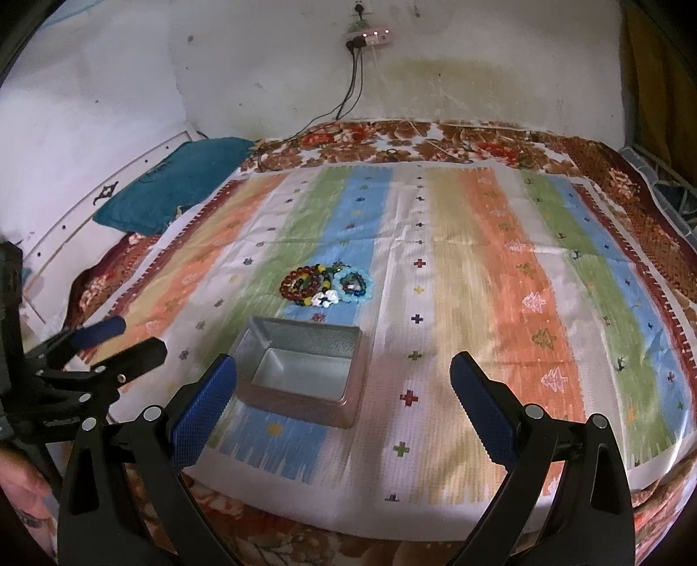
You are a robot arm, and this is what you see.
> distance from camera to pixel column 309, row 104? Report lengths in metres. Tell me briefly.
0.933 meters.
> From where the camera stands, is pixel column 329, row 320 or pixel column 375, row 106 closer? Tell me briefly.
Pixel column 329, row 320, it seems.
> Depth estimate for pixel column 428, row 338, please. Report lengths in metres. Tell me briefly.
0.328 meters from the camera.
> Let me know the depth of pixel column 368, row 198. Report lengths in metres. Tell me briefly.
Looks like 0.623 meters.
